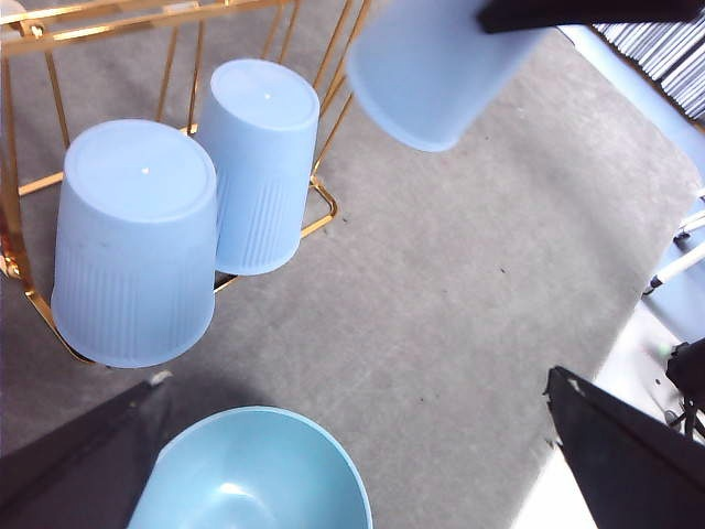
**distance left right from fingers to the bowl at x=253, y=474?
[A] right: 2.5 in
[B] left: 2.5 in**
B

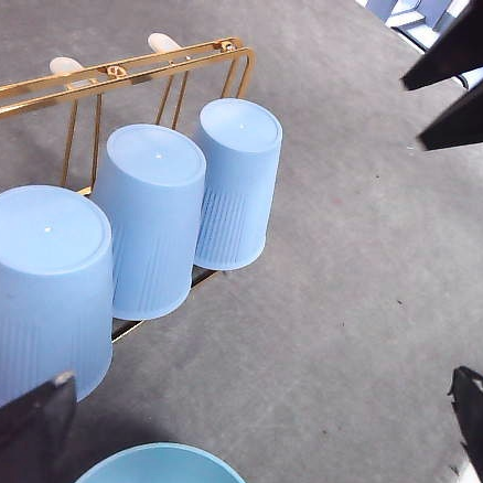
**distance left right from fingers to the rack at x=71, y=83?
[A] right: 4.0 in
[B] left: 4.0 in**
B

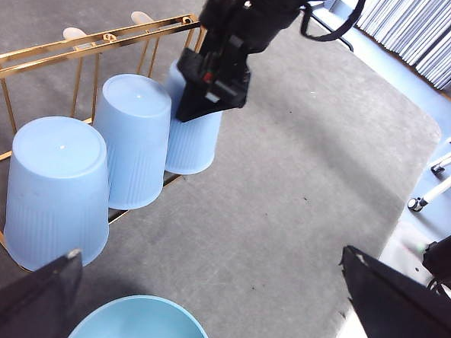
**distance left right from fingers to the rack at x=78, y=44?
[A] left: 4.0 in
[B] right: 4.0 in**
A

